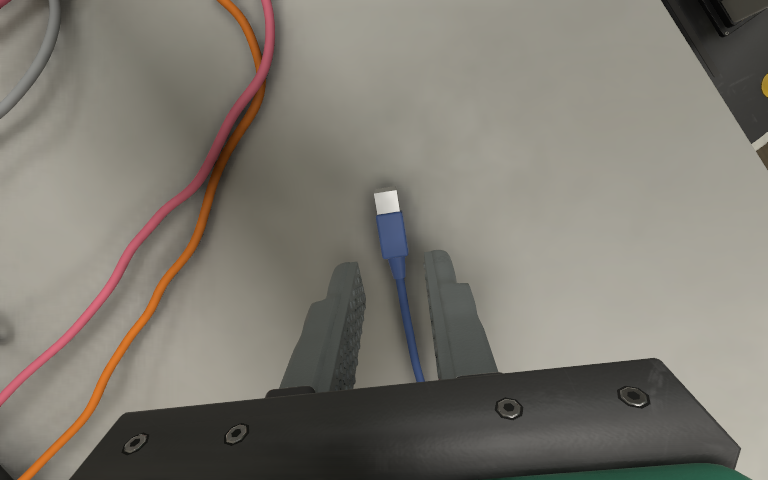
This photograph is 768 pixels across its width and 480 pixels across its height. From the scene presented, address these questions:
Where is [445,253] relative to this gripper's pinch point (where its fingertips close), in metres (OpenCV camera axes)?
(0.021, -0.010, -0.011)

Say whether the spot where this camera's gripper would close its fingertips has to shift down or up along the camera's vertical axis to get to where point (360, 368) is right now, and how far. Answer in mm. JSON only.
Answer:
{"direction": "down", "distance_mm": 60}

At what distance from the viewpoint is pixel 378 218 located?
0.195 m

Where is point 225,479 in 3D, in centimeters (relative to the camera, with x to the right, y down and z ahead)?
(-2.6, 4.0, 6.3)

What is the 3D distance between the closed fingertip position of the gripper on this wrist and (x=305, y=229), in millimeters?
71

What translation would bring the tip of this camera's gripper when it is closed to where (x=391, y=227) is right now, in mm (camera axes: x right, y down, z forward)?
(0, -22, 31)

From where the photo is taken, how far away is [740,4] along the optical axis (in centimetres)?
55.0

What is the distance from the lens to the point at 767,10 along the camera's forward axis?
1.920ft

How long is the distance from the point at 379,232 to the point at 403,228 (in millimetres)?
13

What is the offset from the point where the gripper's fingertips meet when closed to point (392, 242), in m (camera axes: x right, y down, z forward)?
(0.000, -0.014, 0.032)

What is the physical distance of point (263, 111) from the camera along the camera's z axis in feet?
0.665

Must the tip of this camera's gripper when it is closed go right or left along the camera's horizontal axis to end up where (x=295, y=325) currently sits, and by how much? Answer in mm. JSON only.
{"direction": "left", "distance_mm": 56}

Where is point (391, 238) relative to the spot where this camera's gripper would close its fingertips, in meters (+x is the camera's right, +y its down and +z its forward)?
(0.000, -0.017, 0.032)

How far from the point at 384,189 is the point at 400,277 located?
48mm

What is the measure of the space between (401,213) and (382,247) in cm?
2.0

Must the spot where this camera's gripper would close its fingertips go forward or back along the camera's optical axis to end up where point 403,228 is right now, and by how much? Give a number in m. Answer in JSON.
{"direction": "forward", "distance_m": 0.031}

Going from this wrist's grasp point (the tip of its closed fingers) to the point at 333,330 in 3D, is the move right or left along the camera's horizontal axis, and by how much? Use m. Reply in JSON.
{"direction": "left", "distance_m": 0.020}

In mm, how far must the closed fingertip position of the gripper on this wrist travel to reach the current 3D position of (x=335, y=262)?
59

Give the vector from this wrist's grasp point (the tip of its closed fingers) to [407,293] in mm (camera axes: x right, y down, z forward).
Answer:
(9, 14, 49)

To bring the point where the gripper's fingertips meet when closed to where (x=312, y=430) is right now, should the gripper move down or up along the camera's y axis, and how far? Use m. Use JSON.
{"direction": "down", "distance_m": 0.019}
